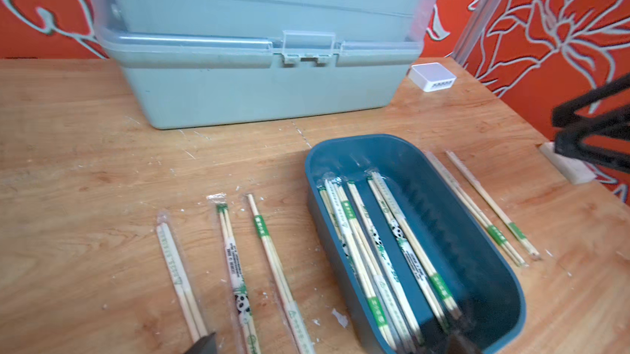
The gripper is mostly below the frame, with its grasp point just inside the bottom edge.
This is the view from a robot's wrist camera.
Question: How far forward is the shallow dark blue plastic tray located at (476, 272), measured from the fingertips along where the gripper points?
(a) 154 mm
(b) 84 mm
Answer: a

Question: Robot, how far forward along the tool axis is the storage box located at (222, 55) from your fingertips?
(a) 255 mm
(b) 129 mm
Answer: a

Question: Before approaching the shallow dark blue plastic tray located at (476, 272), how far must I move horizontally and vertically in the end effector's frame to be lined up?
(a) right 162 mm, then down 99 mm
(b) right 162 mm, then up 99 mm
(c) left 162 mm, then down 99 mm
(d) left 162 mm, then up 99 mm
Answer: a

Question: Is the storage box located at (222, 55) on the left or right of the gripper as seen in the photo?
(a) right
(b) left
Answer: b

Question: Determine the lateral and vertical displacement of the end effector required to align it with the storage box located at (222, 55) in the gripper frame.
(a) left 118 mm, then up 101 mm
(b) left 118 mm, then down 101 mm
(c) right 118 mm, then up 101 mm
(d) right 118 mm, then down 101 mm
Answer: a

